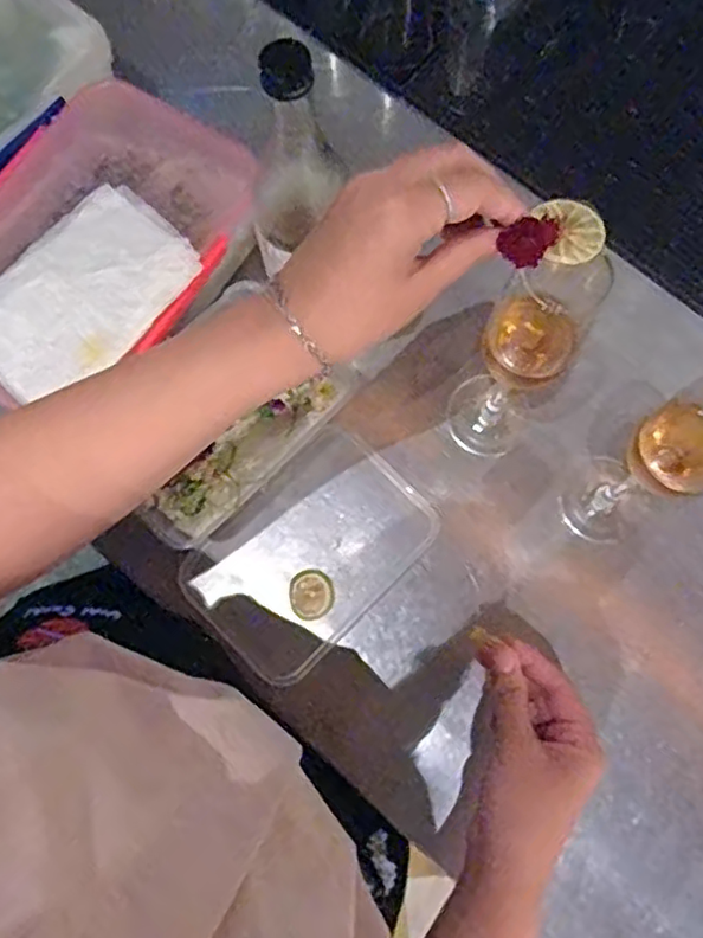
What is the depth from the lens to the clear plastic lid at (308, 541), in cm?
54.7
